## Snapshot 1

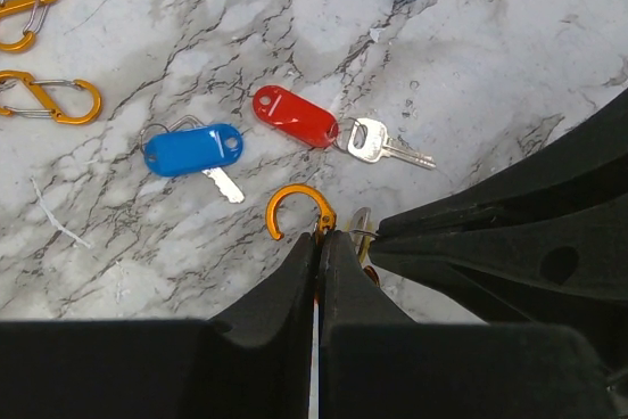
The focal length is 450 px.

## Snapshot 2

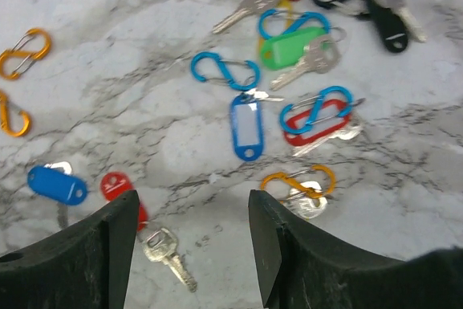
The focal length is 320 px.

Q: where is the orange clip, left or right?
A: left
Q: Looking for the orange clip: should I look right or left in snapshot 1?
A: left
